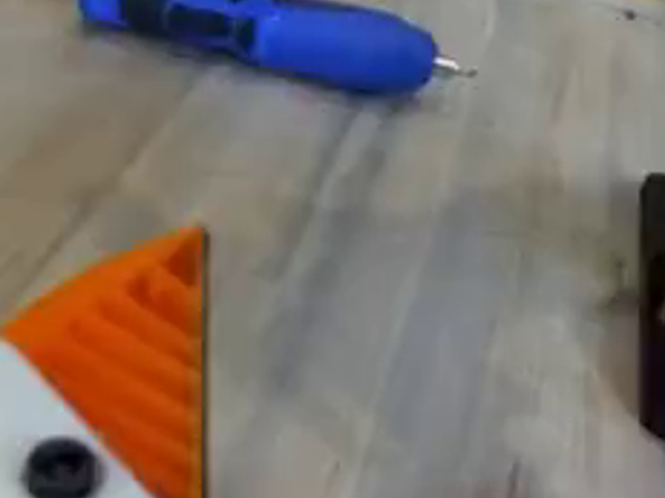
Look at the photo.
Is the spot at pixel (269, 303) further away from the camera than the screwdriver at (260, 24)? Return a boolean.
False

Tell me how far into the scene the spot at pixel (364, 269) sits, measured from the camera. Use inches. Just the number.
19

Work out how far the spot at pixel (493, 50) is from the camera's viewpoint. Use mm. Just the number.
714

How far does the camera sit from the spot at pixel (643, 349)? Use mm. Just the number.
479

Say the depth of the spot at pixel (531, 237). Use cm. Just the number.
54

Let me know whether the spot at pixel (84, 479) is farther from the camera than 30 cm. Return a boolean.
False

